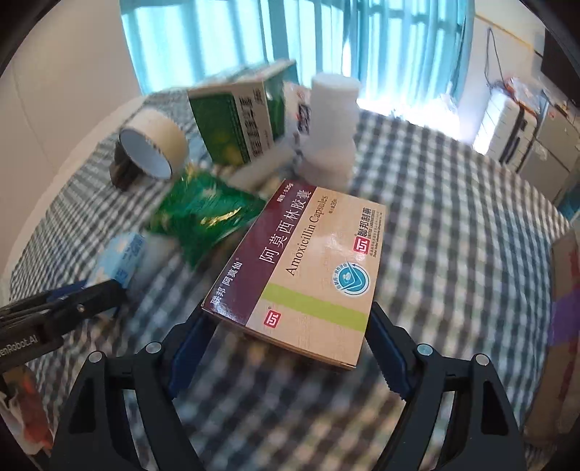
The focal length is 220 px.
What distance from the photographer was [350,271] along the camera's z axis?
9.6 centimetres

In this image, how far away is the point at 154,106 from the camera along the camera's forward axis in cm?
32.8

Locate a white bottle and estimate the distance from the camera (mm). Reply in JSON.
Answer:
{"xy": [332, 127], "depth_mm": 125}

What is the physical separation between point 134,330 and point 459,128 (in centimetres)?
193.6

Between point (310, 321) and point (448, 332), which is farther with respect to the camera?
point (448, 332)

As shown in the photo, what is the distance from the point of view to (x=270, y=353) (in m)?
0.12

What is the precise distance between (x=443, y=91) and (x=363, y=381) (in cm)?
187.1

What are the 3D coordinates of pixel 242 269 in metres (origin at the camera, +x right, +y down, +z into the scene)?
(-0.021, 0.012, 0.099)

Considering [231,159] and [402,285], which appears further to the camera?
[231,159]

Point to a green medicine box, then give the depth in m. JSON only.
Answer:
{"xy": [243, 120], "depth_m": 0.151}

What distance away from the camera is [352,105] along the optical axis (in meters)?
0.11

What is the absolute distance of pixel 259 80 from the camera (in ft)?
0.40

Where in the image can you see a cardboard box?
(566, 308)

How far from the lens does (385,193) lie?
0.17 m

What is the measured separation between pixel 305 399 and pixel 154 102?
533 millimetres

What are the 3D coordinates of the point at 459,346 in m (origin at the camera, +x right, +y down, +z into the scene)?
(0.109, 0.067, 0.101)

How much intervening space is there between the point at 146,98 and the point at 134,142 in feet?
1.19

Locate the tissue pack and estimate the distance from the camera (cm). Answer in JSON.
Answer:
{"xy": [121, 255], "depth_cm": 11.9}

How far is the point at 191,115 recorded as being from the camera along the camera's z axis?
0.28m

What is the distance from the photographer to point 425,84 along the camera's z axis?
1109 millimetres

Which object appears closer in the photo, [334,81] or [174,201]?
[334,81]
